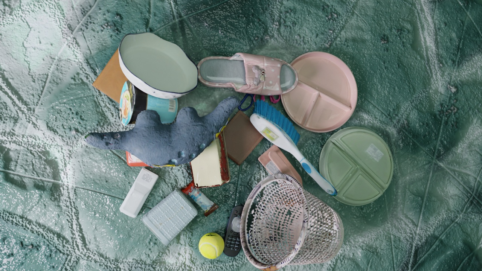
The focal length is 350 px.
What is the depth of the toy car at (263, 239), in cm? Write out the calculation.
Edges: (246, 239), (280, 239)
True span ≈ 9.1 cm
Span in the image = 280 - 246 = 34 px
Distance = focal length × true span / span in the image = 350 × 9.1 / 34 = 93.7 cm
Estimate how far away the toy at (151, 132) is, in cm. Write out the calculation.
Edges: (84, 138), (231, 114)
True span ≈ 34.2 cm
Span in the image = √((231 - 84)² + (138 - 114)²) = 149 px
Distance = focal length × true span / span in the image = 350 × 34.2 / 149 = 80.3 cm
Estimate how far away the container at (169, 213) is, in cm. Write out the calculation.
Edges: (153, 232), (188, 200)
True span ≈ 12.2 cm
Span in the image = √((188 - 153)² + (232 - 200)²) = 47 px
Distance = focal length × true span / span in the image = 350 × 12.2 / 47 = 90.9 cm
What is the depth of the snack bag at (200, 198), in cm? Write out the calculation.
Edges: (187, 185), (212, 212)
True span ≈ 9.8 cm
Span in the image = √((212 - 187)² + (212 - 185)²) = 37 px
Distance = focal length × true span / span in the image = 350 × 9.8 / 37 = 92.7 cm
